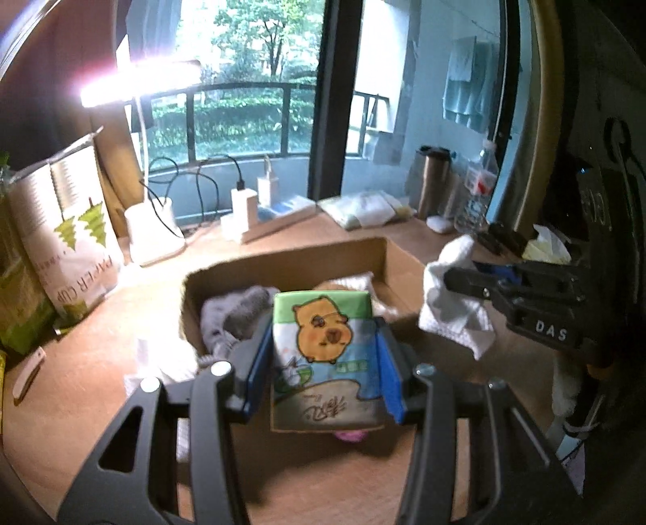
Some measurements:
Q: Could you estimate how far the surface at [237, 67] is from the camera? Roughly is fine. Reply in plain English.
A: Relative to the camera, the surface at [237, 67] sits at a depth of 41cm.
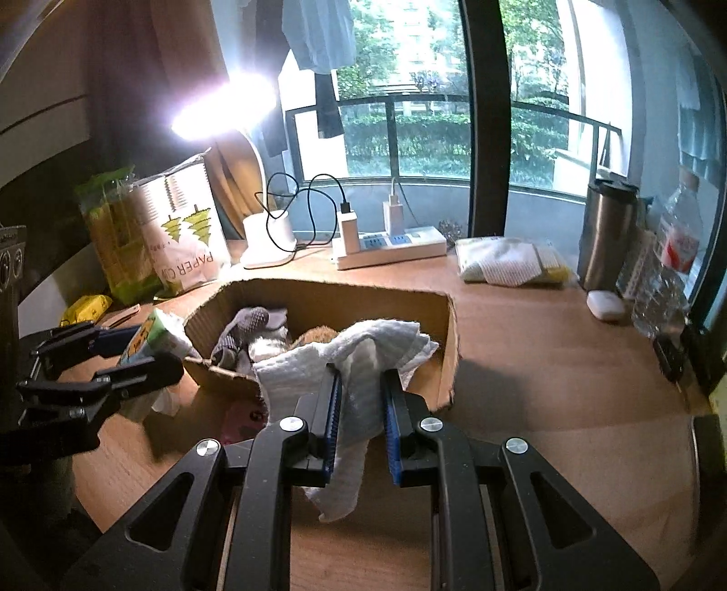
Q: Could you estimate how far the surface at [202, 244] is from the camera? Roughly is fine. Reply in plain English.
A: Relative to the camera, the surface at [202, 244] sits at a depth of 42cm.
